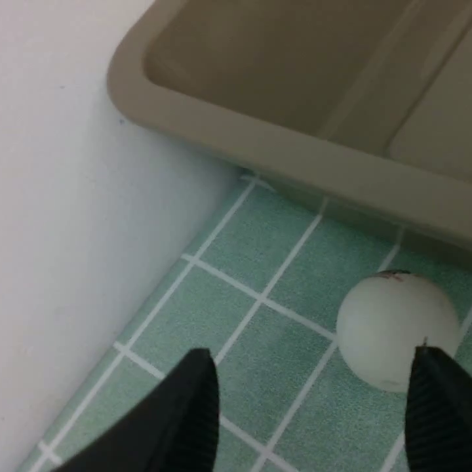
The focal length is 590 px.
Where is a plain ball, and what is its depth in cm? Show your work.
Location: (396, 316)
Edges: (346, 364), (442, 291)
Apparent size = √((442 - 346)² + (364 - 291)²) = 121 px
Actual size ≈ 4.0 cm
Distance from the camera = focal length × actual size / apparent size = 590 × 4.0 / 121 = 19.5 cm
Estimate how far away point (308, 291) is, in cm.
25.3
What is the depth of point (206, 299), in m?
0.270
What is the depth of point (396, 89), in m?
0.310
